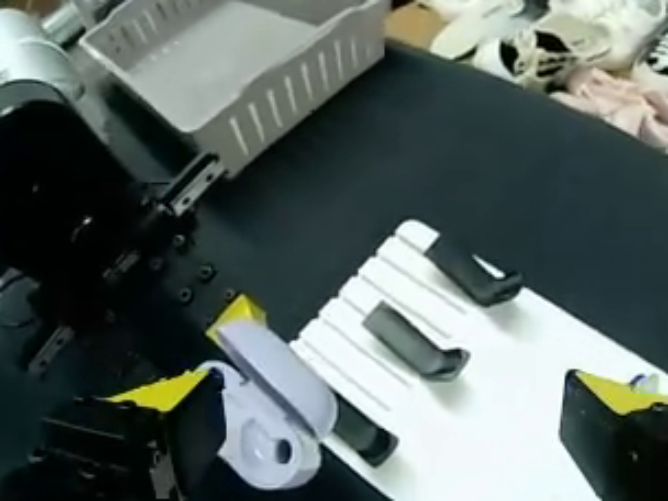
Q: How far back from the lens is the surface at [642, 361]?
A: 9.6 inches
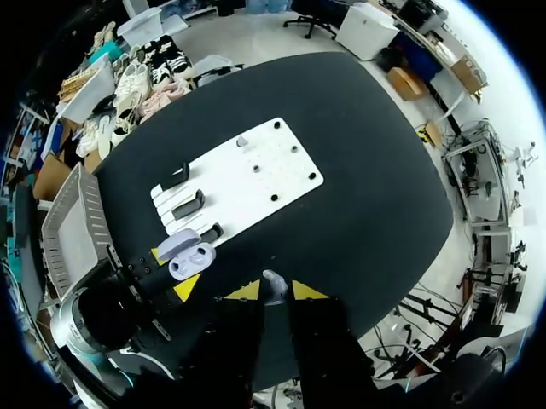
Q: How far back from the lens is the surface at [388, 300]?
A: 13.0 inches
